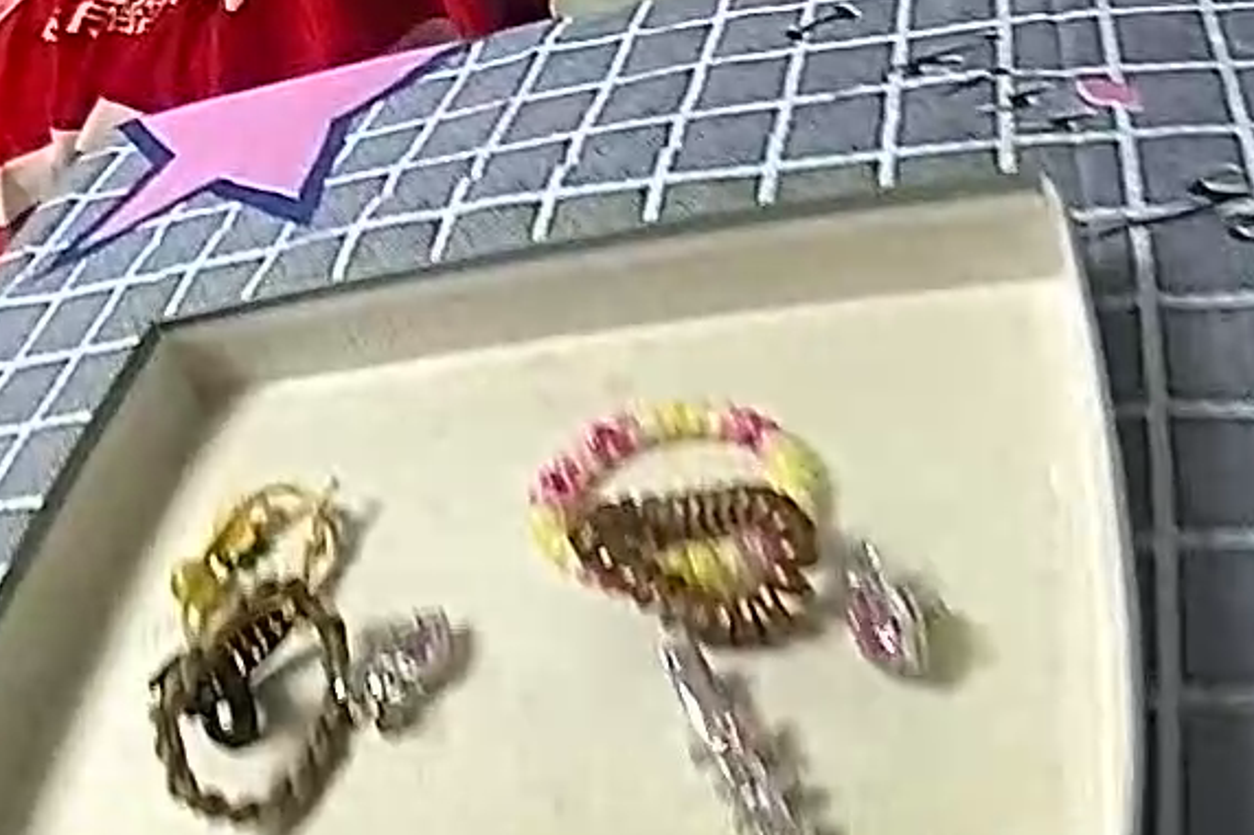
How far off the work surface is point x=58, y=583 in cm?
1.7 centimeters

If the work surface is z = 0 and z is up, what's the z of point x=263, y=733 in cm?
0.0 centimeters

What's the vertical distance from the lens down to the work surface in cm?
23.3 centimeters

